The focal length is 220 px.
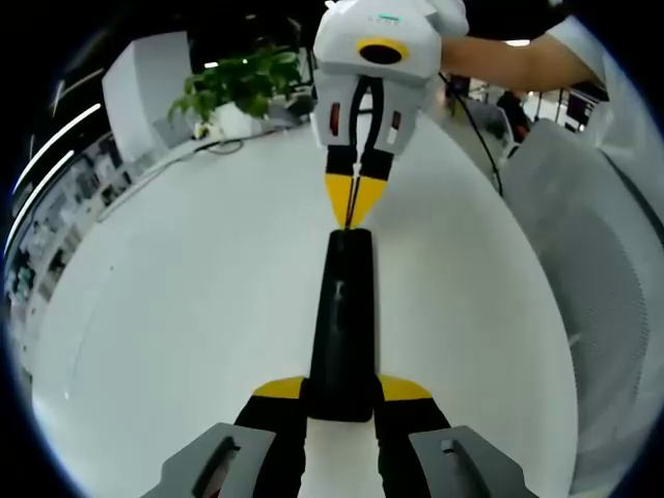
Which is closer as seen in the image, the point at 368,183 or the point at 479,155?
the point at 368,183

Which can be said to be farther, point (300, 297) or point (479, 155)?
point (479, 155)

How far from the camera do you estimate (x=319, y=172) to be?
30.8 centimetres

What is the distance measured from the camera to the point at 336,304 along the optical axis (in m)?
0.148

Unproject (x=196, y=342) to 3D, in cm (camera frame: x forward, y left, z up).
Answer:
(14.6, 12.2, -6.2)

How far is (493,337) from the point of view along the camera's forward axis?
135mm

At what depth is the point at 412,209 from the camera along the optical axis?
0.775 ft

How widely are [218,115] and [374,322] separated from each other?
694mm

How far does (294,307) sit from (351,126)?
0.144 m

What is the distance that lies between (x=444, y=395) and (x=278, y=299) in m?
0.142

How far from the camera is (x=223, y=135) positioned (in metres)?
0.538

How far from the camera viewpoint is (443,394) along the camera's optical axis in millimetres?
115

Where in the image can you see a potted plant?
(241, 89)

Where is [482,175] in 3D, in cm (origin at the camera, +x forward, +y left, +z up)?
(29.8, -23.7, 15.6)

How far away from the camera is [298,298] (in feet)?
0.559

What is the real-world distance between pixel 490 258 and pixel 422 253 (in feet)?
0.241

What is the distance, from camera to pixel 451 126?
6.688ft

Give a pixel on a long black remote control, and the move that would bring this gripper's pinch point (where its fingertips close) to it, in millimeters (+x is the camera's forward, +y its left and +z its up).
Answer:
(342, 323), offset (15, -2, 15)

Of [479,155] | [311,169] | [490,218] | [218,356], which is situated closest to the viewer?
[218,356]
